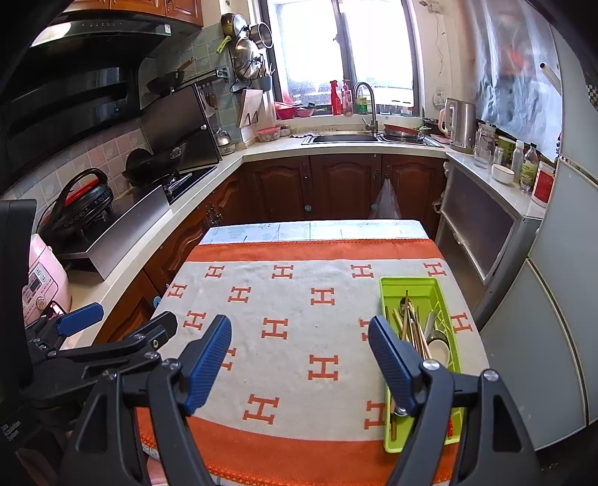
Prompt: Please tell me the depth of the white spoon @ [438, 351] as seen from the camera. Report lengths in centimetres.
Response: 28.9 centimetres

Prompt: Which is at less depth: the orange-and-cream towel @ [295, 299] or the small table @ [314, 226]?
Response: The orange-and-cream towel

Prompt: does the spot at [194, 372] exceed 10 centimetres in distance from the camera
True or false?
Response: False

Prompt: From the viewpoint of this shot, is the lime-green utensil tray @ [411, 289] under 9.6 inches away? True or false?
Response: False

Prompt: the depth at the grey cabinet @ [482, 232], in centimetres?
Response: 68.5 centimetres

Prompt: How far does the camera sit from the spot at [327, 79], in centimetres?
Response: 129.2 centimetres

